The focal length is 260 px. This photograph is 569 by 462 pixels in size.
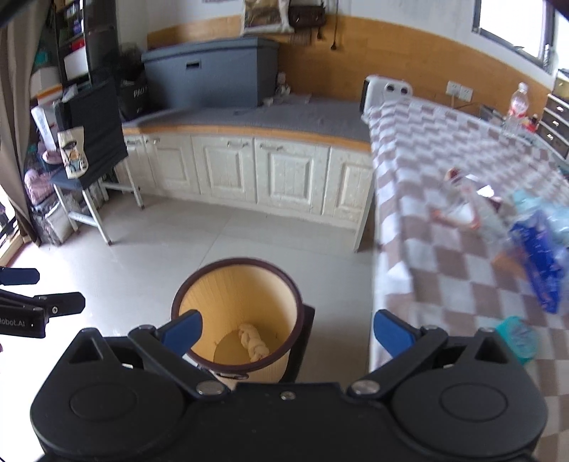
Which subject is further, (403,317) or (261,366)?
(261,366)

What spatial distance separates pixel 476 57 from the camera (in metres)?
0.938

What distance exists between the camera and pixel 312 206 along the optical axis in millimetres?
1329

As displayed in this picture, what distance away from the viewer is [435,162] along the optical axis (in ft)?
1.303

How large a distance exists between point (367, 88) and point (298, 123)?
1.174 ft

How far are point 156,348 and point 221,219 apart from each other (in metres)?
1.387

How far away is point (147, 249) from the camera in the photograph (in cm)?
124.0

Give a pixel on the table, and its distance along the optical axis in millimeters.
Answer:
(445, 256), 241 millimeters

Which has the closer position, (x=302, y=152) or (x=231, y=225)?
(x=302, y=152)

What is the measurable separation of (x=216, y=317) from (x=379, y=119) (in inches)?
24.97

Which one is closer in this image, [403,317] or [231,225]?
[403,317]

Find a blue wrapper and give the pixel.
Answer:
[541, 256]

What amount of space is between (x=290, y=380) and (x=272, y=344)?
0.108 m

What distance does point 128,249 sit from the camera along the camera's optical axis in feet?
4.053

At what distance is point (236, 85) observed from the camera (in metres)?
1.137

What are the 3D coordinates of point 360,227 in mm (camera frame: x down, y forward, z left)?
(-86, 1160, -313)

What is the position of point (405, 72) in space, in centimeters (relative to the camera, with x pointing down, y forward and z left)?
(-99.7, 117.0, -65.6)

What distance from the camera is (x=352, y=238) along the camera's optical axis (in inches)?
52.31

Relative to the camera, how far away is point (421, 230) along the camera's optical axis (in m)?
0.267
